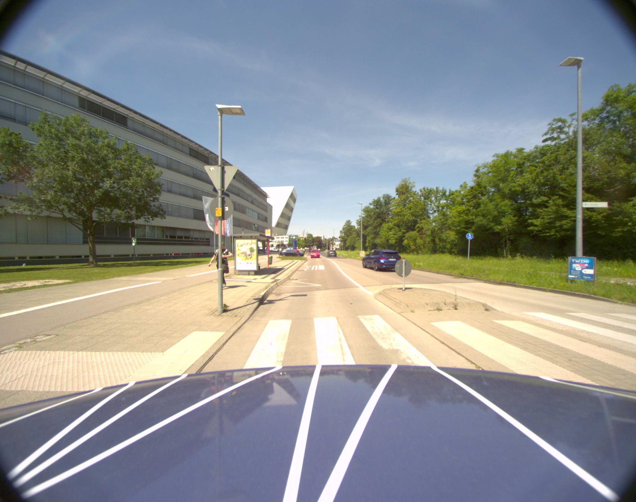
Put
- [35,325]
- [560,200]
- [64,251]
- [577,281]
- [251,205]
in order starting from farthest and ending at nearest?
1. [251,205]
2. [64,251]
3. [560,200]
4. [577,281]
5. [35,325]

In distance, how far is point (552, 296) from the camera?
27.1ft

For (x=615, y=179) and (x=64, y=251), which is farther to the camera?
(x=64, y=251)

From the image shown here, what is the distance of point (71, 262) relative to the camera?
75.7ft

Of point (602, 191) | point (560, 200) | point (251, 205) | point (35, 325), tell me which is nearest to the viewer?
point (35, 325)

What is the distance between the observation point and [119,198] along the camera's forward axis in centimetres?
1600

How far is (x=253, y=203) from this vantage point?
5632 centimetres

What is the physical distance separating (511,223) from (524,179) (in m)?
3.96

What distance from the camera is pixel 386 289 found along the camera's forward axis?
9378 mm

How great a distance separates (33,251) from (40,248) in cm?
54

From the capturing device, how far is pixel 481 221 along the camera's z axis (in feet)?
71.8

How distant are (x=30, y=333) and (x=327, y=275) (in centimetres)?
1229

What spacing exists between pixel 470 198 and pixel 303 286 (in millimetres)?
22028

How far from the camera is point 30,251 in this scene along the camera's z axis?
20.8m

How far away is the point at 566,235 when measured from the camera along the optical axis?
17.2 metres

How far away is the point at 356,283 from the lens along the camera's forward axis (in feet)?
36.0

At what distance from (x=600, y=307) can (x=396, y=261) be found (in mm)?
8785

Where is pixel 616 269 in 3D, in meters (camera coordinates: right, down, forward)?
(15.96, 0.85, 11.99)

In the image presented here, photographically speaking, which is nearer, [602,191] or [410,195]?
[602,191]

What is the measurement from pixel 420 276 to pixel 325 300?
9.10 meters

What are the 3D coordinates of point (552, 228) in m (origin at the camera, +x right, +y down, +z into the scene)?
(17.59, -1.90, 16.85)

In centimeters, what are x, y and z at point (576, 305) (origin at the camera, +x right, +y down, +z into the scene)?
(789, 159, 685)

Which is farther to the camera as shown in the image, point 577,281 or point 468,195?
point 468,195
